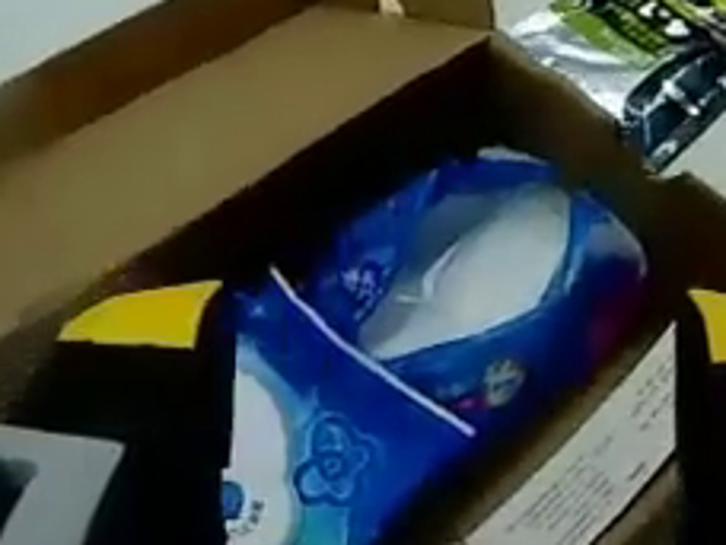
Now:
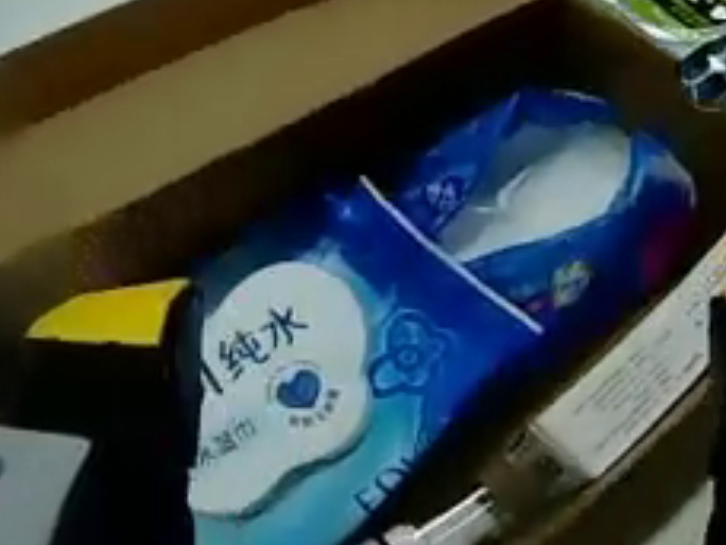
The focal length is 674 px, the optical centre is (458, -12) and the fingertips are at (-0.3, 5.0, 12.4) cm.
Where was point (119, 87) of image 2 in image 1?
[27, 166]
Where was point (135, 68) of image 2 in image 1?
[41, 142]
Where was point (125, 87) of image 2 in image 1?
[33, 165]
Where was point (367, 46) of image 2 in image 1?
[283, 109]
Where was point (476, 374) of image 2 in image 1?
[402, 486]
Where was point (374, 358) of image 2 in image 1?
[298, 464]
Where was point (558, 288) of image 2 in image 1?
[490, 388]
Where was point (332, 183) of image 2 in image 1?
[241, 279]
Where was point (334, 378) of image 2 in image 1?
[257, 489]
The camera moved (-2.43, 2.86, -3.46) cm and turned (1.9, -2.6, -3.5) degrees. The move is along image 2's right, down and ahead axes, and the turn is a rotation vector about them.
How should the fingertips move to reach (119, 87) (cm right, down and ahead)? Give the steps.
Same point in image 1: (27, 166)
Lens distortion: too large to triangulate
Depth: about 31.7 cm
Right of the camera: about -17.7 cm
Down from the camera: about 5.2 cm
Offset = (right, down, depth) - fingertips = (-17.7, 5.2, 31.7) - (-0.3, 5.0, 12.4) = (-17.4, 0.2, 19.3) cm
If I closed now, would that point be between the fingertips? no
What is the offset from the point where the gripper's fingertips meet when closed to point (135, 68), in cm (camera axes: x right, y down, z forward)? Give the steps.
Same point in image 1: (41, 142)
Lens distortion: too large to triangulate
Depth: about 32.6 cm
Right of the camera: about -17.2 cm
Down from the camera: about 4.2 cm
Offset = (right, down, depth) - fingertips = (-17.2, 4.2, 32.6) - (-0.3, 5.0, 12.4) = (-16.9, -0.8, 20.2) cm
If I closed now, would that point be between the fingertips? no
